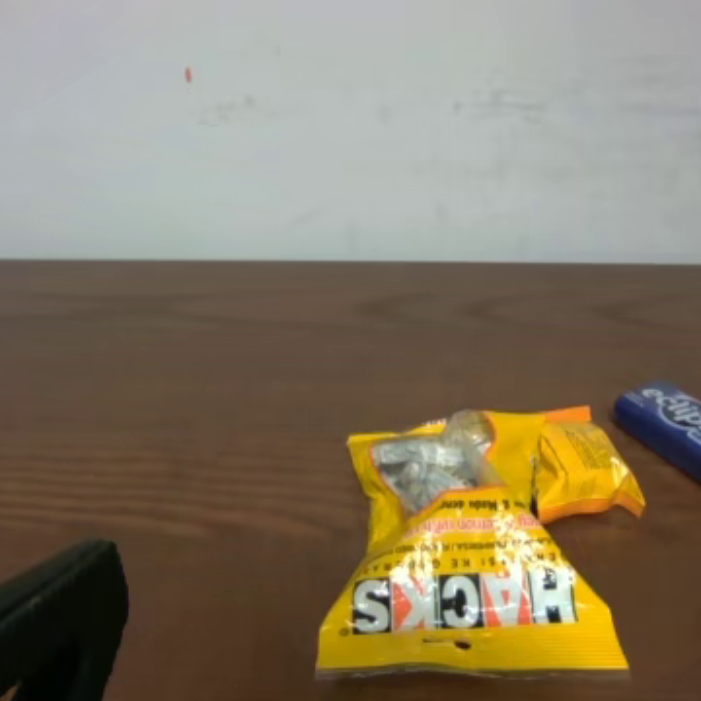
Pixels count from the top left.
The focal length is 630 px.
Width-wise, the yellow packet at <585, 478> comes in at 5 centimeters.
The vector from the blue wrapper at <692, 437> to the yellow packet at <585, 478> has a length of 8 centimeters.
